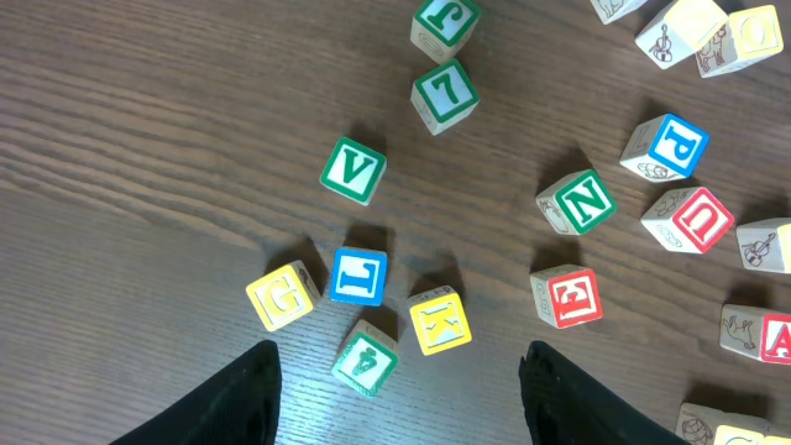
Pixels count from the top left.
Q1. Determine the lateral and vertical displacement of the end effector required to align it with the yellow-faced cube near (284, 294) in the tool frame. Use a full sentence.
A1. The sideways and vertical offset from the gripper's axis to the yellow-faced cube near (284, 294) is 6.5 centimeters to the left and 6.7 centimeters down.

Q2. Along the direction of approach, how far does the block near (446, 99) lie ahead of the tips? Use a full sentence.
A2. To be level with the block near (446, 99), the gripper must still advance 17.3 centimeters.

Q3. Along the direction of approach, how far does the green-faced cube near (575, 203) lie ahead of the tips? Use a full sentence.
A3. To be level with the green-faced cube near (575, 203), the gripper must still advance 14.8 centimeters.

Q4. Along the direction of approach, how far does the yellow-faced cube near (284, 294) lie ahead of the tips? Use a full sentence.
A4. To be level with the yellow-faced cube near (284, 294), the gripper must still advance 11.9 centimeters.

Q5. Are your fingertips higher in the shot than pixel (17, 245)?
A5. No.

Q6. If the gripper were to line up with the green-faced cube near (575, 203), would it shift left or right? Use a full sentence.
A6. Relative to my fingers, the green-faced cube near (575, 203) is on my right.

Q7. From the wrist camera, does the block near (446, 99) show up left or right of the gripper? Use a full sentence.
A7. To center on the block near (446, 99), the arm must translate right.

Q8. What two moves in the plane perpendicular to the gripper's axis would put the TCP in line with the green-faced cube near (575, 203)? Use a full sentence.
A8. To line the gripper up with the green-faced cube near (575, 203) in its own frame, it should move 10.5 centimeters to the right and 2.2 centimeters down.

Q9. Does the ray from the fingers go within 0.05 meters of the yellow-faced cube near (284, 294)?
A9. No

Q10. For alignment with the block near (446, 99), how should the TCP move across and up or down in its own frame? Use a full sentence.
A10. The sideways and vertical offset from the gripper's axis to the block near (446, 99) is 2.9 centimeters to the right and 3.4 centimeters up.

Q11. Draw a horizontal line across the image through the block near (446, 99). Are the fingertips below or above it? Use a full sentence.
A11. The fingertips appear below the block near (446, 99) in the image.

